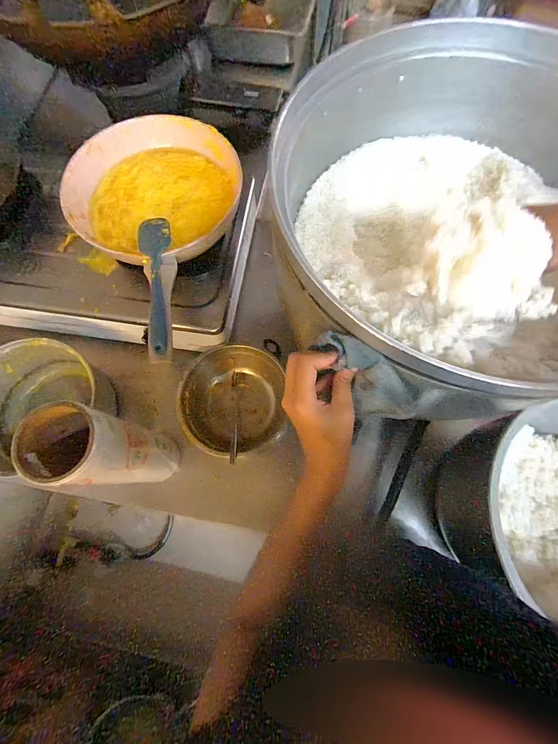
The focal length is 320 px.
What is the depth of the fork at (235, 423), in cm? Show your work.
Edge pixels: (236, 370), (234, 462)
Real span ~ 19.4 cm
Span in pixels = sqrt((236 - 234)**2 + (462 - 370)**2) = 92 px
Depth = focal length * real span / span in pixels = 320 * 19.4 / 92 = 67.5 cm
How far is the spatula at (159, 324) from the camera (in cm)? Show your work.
Edge pixels: (156, 218), (155, 358)
Real span ~ 20.9 cm
Span in pixels = sqrt((156 - 155)**2 + (358 - 218)**2) = 140 px
Depth = focal length * real span / span in pixels = 320 * 20.9 / 140 = 47.8 cm
